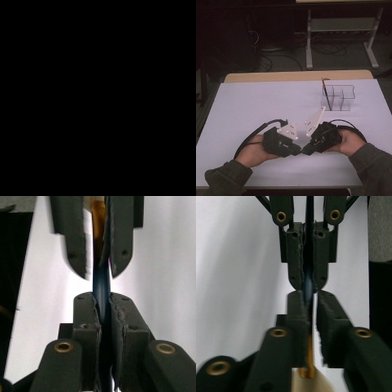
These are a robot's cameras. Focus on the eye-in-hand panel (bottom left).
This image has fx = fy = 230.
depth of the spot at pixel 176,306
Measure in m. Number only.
0.197
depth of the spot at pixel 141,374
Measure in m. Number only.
0.076
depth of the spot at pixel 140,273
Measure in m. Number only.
0.208
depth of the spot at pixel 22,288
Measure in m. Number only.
0.207
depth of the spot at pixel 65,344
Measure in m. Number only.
0.070
